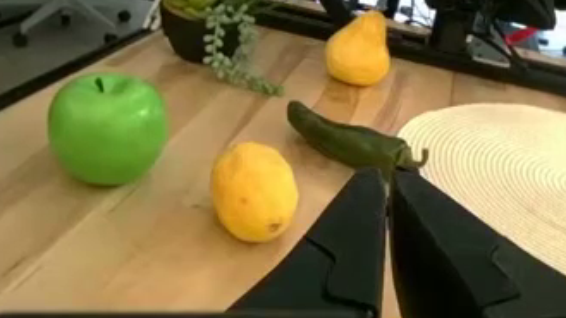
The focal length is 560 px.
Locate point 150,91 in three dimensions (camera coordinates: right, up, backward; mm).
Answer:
(-93, 49, -411)

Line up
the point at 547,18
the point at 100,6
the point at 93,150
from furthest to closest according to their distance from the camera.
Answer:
the point at 100,6 > the point at 547,18 > the point at 93,150

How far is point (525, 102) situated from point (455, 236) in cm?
64.5

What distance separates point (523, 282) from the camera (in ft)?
0.206

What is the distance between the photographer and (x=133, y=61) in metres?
0.622

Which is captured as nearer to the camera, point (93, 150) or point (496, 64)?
point (93, 150)

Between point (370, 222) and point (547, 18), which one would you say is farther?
point (547, 18)

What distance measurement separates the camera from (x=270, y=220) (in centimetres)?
36.5

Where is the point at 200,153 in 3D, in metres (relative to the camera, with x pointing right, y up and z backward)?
(-0.067, 0.005, -0.475)

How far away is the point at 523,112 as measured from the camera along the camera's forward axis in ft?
2.006

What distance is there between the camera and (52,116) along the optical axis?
1.293ft

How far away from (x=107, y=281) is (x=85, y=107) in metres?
0.114

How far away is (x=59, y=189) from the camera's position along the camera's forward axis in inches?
16.34

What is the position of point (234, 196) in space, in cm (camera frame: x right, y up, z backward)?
(-2.9, -2.3, -36.3)

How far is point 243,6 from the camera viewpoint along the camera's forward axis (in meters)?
0.606

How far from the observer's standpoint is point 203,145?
48.9cm

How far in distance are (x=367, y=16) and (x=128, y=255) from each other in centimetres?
38.7

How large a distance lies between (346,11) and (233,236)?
444 mm

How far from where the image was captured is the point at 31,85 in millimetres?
544

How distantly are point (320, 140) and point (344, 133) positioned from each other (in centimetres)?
2.4

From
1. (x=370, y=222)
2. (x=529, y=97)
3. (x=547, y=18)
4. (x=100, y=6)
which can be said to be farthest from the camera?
(x=100, y=6)

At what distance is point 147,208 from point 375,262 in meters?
0.352

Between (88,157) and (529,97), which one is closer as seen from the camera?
(88,157)
